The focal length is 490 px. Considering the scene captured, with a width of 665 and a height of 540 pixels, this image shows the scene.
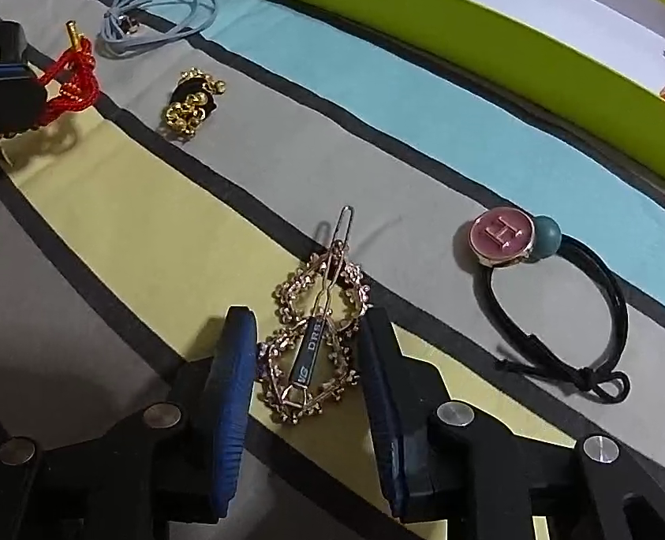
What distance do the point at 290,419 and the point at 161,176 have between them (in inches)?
3.50

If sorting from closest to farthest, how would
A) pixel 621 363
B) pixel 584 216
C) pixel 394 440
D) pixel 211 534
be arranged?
pixel 394 440, pixel 211 534, pixel 621 363, pixel 584 216

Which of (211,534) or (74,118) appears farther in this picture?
(74,118)

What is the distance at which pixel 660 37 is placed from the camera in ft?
0.75

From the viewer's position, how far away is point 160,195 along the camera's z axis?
0.15 meters

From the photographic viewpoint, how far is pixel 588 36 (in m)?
0.22

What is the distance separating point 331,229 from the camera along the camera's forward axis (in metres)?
0.14

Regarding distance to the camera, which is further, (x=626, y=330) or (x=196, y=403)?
(x=626, y=330)

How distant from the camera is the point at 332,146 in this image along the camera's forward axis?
0.531ft

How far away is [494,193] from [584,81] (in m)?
0.06

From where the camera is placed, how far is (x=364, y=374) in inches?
4.25

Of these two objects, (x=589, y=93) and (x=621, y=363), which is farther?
(x=589, y=93)

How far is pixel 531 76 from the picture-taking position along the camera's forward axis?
0.17 m

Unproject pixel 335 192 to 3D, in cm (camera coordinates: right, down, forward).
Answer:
(0.1, -2.4, 15.2)

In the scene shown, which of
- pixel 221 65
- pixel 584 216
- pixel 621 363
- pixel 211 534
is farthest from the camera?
pixel 221 65

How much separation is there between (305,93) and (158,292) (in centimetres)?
9.4

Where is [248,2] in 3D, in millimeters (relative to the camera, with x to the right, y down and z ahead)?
(-39, -127, 205)

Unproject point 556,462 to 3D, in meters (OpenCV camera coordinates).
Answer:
(0.039, 0.035, 0.075)

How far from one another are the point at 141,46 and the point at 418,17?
0.12m

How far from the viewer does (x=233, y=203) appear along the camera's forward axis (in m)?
0.15

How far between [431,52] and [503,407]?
146 millimetres

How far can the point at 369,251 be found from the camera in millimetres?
142

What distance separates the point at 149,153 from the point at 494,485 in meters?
0.14
